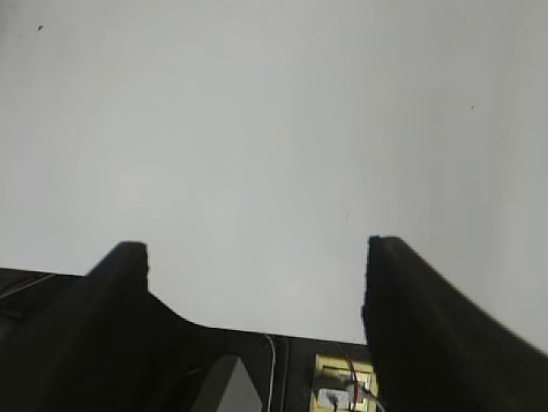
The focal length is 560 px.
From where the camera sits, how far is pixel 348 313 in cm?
37.3

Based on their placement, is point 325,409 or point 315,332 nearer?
point 315,332

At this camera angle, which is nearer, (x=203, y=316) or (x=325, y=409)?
(x=203, y=316)

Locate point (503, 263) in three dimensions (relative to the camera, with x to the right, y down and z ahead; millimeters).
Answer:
(144, 36, 365)

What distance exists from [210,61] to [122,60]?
0.060m

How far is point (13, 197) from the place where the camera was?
0.383m

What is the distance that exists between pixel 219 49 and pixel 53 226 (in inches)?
6.43

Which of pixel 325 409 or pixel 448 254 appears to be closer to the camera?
pixel 448 254

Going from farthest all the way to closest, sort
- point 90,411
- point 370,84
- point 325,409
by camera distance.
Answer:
point 325,409 > point 370,84 > point 90,411

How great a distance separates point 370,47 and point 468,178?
0.104 meters

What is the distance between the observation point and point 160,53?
0.372 metres

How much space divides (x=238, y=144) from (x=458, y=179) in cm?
14.3

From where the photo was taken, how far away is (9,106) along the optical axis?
38.0 centimetres

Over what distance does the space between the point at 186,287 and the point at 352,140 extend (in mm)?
146

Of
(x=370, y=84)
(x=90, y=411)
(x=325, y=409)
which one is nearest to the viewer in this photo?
(x=90, y=411)

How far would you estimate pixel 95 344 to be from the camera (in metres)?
0.088

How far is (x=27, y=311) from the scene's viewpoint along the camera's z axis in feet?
3.884

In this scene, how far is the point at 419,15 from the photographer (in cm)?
36.0

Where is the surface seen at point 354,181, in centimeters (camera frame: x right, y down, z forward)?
(5.2, -1.6, 36.8)

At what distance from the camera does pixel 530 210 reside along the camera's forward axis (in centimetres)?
36.2

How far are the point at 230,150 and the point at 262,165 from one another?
0.024m

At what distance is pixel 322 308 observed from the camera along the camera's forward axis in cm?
37.4

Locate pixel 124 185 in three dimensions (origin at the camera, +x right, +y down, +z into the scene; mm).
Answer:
(-100, -14, 378)
